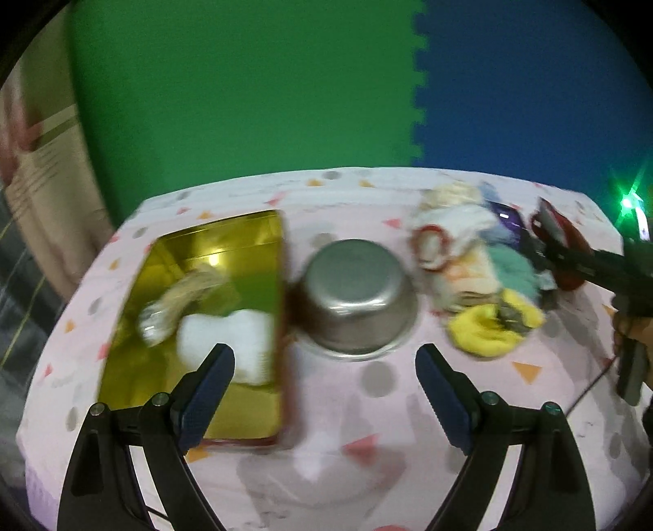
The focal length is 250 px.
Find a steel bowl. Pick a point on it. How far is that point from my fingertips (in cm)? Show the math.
Where the fingertips would meet: pixel (324, 342), depth ≈ 13.1 cm
Steel bowl: pixel (354, 293), depth ≈ 19.6 cm
Ahead = object depth − fingertip depth = 19.6 − 13.1 = 6.5 cm
Right of the fingertips ≈ 2.4 cm
Down from the fingertips ≈ -2.2 cm
Straight-line distance = √(ahead² + right² + down²) = √(6.5² + 2.4² + (-2.2)²) = 7.3 cm
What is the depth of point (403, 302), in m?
0.20
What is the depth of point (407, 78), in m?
0.32
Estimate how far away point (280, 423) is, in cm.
12.3
